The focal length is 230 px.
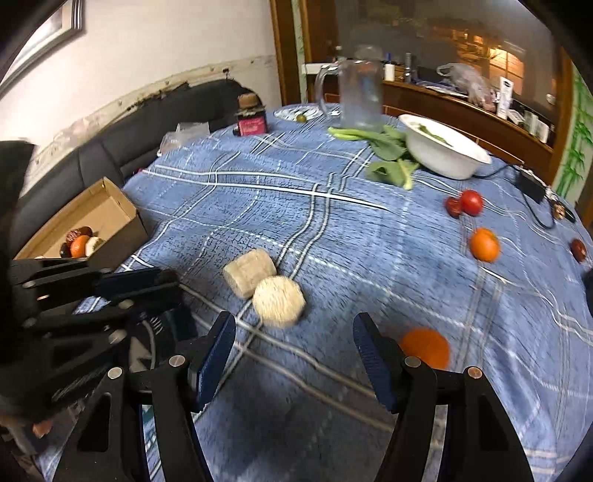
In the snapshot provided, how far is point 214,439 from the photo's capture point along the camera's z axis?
0.306 ft

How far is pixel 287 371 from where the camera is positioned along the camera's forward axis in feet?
0.401

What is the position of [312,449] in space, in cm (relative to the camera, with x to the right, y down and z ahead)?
(1.1, 10.5, 9.0)

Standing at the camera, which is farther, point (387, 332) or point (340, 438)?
point (387, 332)

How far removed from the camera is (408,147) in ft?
0.896

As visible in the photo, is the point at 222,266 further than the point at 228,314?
Yes

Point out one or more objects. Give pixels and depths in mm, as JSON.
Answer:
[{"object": "tomato", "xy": [471, 202], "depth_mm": 193}, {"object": "dark sofa", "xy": [111, 148], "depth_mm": 723}, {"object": "orange", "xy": [426, 347], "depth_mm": 101}]

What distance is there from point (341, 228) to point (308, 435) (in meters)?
0.162

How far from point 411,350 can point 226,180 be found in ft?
0.867

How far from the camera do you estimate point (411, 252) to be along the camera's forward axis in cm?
15.9

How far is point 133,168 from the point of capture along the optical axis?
81.8 cm

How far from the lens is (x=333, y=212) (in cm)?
19.9

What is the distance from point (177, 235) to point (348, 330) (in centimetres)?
18.0

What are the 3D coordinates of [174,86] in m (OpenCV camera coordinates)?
(-0.684, -0.978, 0.903)

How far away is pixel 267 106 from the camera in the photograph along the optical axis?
52.63 inches

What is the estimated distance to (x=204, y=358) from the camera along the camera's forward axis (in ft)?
0.244

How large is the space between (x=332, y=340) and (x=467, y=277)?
0.344 feet

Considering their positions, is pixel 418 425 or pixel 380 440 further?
pixel 380 440
